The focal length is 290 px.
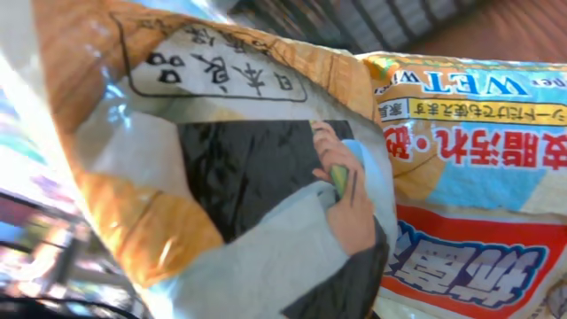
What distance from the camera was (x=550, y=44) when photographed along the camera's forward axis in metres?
0.346

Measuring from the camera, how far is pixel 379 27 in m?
0.422

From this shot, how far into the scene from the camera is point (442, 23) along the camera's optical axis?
41.8 centimetres

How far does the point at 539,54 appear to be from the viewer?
0.349 meters

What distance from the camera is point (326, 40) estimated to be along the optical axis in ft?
1.412

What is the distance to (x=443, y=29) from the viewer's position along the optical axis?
42.8 cm

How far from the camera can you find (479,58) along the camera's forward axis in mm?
398

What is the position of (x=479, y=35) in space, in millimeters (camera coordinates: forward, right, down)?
(414, 290, -178)

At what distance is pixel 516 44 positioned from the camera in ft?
1.226

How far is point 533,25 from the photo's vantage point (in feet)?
1.215
